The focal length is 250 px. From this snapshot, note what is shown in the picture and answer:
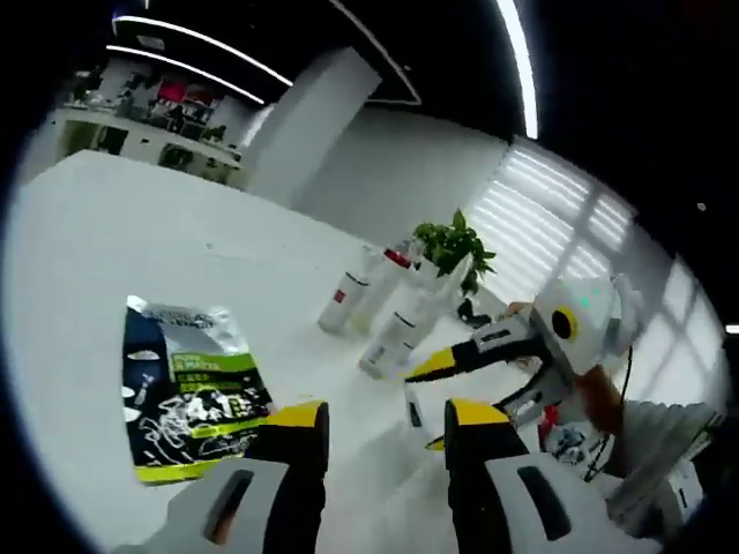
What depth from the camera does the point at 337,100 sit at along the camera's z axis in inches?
88.40

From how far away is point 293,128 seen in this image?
2172 mm

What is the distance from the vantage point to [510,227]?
7.259ft

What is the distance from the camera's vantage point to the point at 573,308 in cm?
13.0

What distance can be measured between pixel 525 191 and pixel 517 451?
9.169 feet

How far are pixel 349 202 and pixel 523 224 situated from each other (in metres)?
2.13

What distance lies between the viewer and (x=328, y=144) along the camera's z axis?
8.563ft

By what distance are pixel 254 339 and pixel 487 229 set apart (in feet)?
8.33

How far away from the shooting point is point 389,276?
0.35 metres

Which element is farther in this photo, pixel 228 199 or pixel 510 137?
pixel 510 137

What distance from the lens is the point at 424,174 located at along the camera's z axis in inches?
104.18

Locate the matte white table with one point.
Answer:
(137, 232)

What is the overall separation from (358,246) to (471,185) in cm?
195.9

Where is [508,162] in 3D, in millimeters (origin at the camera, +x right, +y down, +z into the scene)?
(1440, -1441, 2216)

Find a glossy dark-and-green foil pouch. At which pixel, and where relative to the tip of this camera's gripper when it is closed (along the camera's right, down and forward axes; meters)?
(186,388), offset (-0.129, 0.016, -0.008)

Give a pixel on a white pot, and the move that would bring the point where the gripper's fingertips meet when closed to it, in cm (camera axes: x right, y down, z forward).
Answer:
[448,255], offset (26.5, -18.3, 79.6)

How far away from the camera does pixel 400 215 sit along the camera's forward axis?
2.74 metres

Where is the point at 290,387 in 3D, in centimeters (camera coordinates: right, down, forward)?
(-8.0, 8.6, 19.4)

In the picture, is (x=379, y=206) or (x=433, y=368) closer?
(x=433, y=368)

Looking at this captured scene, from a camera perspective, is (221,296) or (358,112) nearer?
(221,296)
